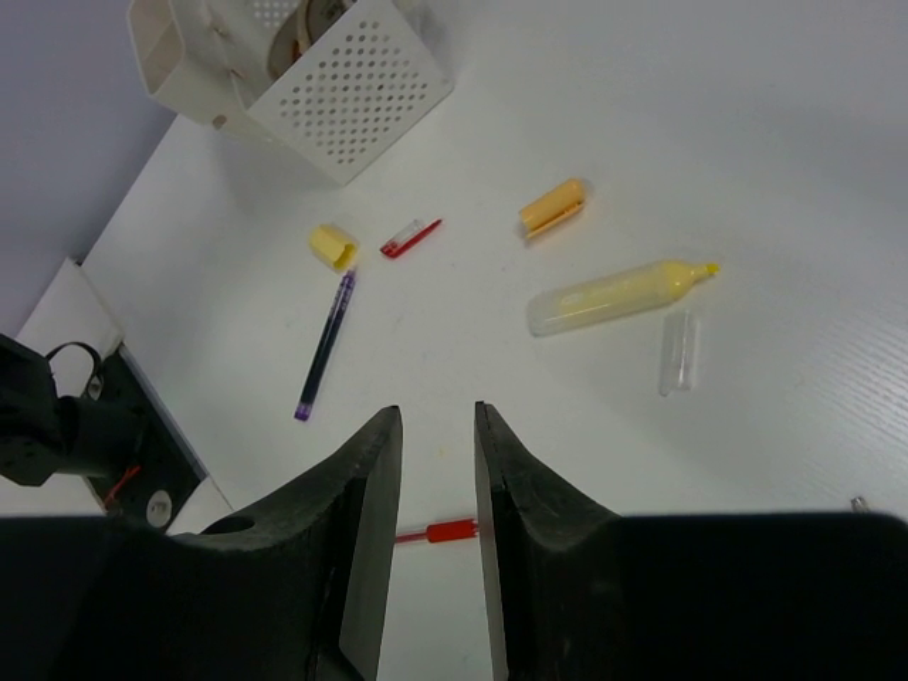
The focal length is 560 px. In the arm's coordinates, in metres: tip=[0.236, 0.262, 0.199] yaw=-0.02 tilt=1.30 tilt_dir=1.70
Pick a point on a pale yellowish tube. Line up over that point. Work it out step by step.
Pale yellowish tube: at (647, 287)
Going straight down, the gripper lands at: (608, 491)
Error right in the image ~ 0.037 m
Error up in the image ~ 0.102 m
Image right, in the arm's axes = (cos(yaw), sin(yaw)) = (cos(-0.02), sin(-0.02)) = (1.000, -0.020)
Image up, in the arm's axes = (-sin(yaw), cos(yaw)) = (0.020, 1.000)
Move = error right * image right + error up * image up = 0.037 * (1.000, -0.020) + 0.102 * (0.020, 1.000) = (0.039, 0.101) m
Goal = tip + move = (0.236, 0.262) + (0.039, 0.101) = (0.275, 0.363) m
Length of the move = sqrt(0.039**2 + 0.101**2) = 0.108 m
Lined up before moving (within 0.02 m)? 0.108 >= 0.02, so no
